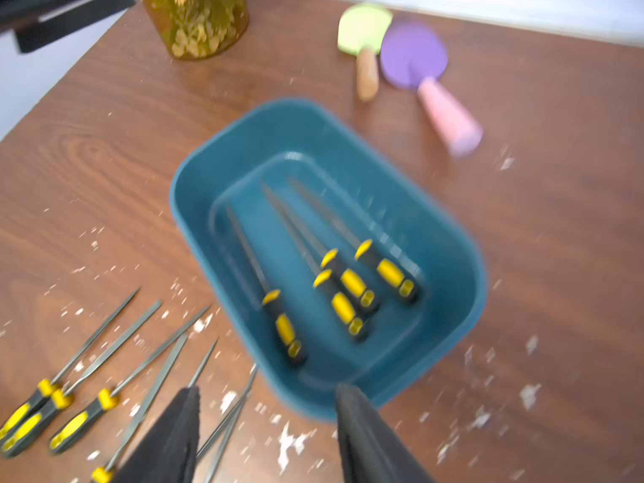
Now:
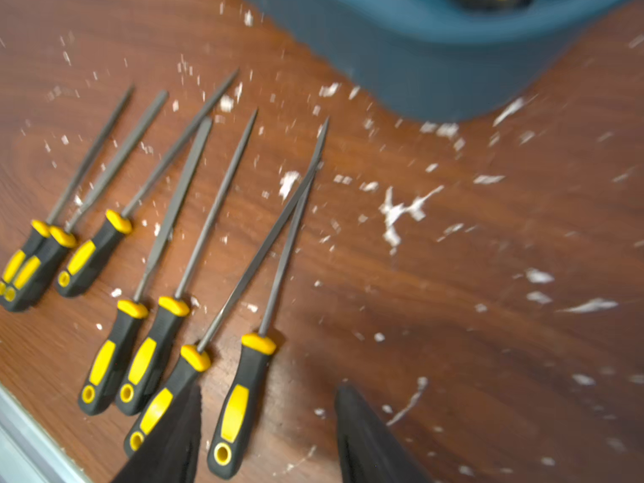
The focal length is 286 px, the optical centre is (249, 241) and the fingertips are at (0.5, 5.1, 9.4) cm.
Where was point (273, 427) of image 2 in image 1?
out of view
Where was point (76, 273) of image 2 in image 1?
[67, 437]
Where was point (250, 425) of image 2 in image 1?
out of view
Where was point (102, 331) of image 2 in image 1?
out of view
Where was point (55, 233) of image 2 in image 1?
[57, 395]
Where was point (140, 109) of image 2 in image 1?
[141, 308]
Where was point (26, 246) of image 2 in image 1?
[30, 400]
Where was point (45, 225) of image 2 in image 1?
[50, 385]
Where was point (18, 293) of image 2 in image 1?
[15, 443]
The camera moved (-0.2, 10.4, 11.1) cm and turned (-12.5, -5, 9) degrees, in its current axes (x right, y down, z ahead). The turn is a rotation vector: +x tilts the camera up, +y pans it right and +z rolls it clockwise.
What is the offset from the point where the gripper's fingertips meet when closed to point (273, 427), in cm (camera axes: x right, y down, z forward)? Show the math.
In image 1: out of view, so can't triangulate
Depth by eye ≈ 14.2 cm
Right of the camera ≈ 1.2 cm
Down from the camera ≈ 8.6 cm
Offset = (right, down, depth) - fingertips = (1.2, 8.6, 14.2) - (0.5, 5.1, 9.4) = (0.7, 3.5, 4.8) cm
Between the fingers? no
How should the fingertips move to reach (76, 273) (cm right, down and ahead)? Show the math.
In image 1: (67, 437)
Lens distortion: small, but non-square pixels can throw off triangulation
Depth by eye ≈ 18.6 cm
Right of the camera ≈ -11.4 cm
Down from the camera ≈ 2.0 cm
Offset = (right, down, depth) - fingertips = (-11.4, 2.0, 18.6) - (0.5, 5.1, 9.4) = (-11.9, -3.1, 9.2) cm
Between the fingers? no
